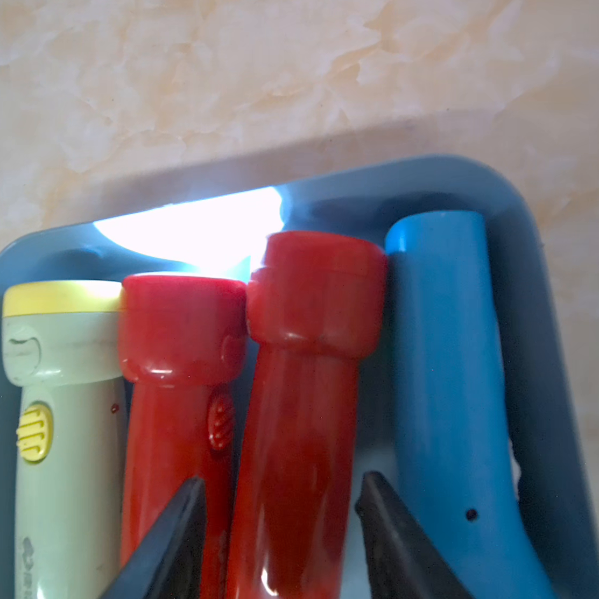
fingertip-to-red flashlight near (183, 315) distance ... 6 centimeters.
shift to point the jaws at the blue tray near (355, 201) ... 2 centimeters right, 6 centimeters up.
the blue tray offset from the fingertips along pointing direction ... 6 centimeters.
